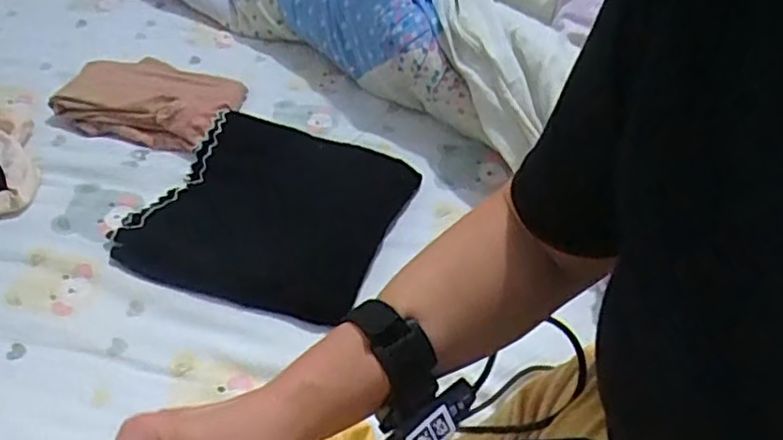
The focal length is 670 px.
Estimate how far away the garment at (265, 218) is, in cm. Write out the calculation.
Opposite edges: (110, 234), (355, 303)
Real span ≈ 29.1 cm
Span in pixels = √((355 − 110)² + (303 − 234)²) = 255 px
Depth = focal length × real span / span in pixels = 670 × 29.1 / 255 = 76.5 cm
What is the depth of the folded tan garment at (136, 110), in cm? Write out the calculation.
Opposite edges: (75, 76), (238, 109)
Real span ≈ 23.2 cm
Span in pixels = √((238 − 75)² + (109 − 76)²) = 166 px
Depth = focal length × real span / span in pixels = 670 × 23.2 / 166 = 93.6 cm
